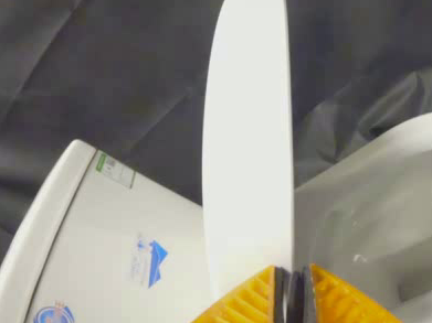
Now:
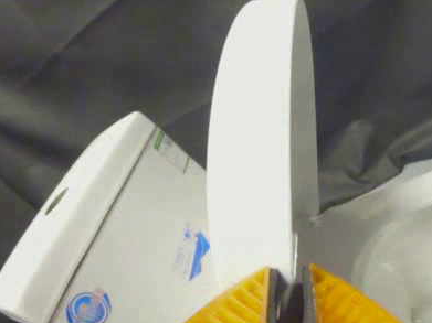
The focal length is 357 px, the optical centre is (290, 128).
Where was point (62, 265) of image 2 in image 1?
[22, 285]
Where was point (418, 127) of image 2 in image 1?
[382, 96]
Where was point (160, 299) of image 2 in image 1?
[121, 306]
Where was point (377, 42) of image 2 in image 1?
[314, 23]
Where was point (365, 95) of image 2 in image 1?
[318, 77]
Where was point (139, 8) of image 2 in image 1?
[77, 39]
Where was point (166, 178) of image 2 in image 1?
[112, 196]
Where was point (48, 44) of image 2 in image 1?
[6, 91]
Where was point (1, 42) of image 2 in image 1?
out of view
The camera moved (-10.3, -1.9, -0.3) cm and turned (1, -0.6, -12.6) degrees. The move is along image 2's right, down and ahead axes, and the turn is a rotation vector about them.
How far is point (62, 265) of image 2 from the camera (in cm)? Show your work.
Match in image 1: (22, 285)
Lens distortion: too large to triangulate
Estimated depth ~ 26.5 cm
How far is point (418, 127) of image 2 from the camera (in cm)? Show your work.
Match in image 1: (382, 96)
Lens distortion: too large to triangulate
Estimated depth ~ 120.4 cm
